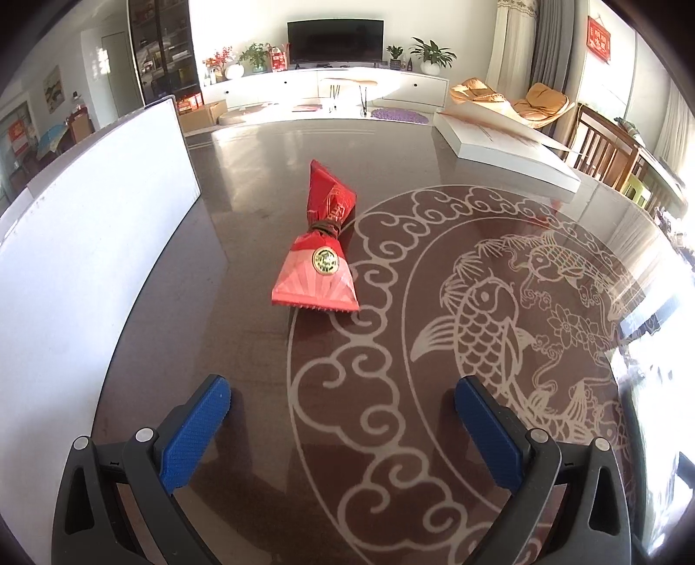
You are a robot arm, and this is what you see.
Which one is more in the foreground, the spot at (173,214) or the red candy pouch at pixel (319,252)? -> The red candy pouch at pixel (319,252)
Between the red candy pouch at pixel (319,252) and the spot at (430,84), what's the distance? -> 106.8 in
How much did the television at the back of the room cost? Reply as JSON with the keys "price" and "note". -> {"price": null, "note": "The photo doesn't show what the television cost, so I can't tell."}
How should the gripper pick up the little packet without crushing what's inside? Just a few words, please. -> Pinch gently at the tied neck
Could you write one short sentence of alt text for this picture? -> A robot gripper reaches over a brown table decorated with fish and swirling clouds, with a small red packet on it and a bright living room behind.
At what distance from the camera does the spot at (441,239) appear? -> 6.8 in
